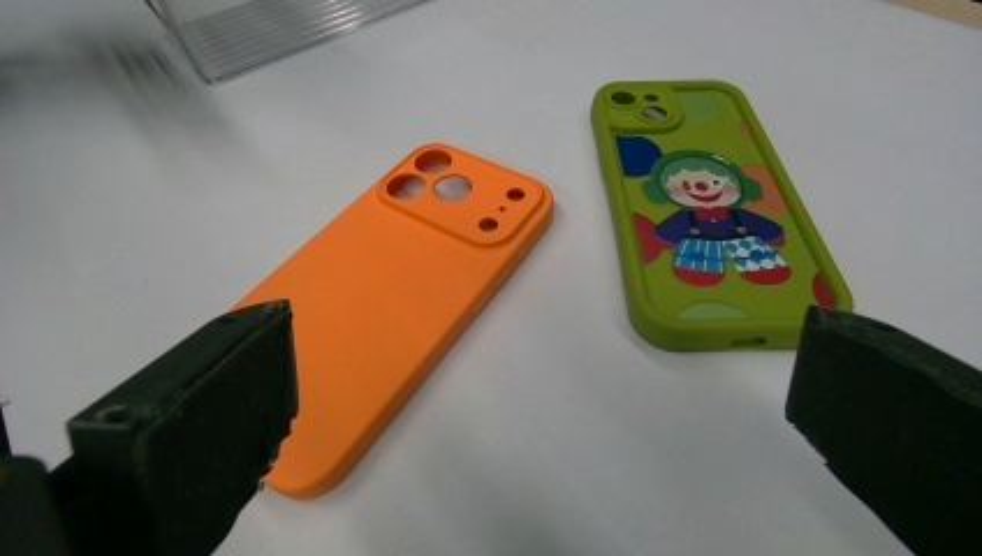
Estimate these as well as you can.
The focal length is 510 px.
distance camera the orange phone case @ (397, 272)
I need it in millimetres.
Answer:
Estimated at 191 mm.
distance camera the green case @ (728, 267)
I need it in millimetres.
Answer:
Estimated at 184 mm.
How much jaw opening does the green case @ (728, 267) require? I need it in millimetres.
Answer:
The green case @ (728, 267): about 76 mm.
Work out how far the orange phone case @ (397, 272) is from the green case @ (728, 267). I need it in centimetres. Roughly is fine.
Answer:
My estimate is 12 cm.
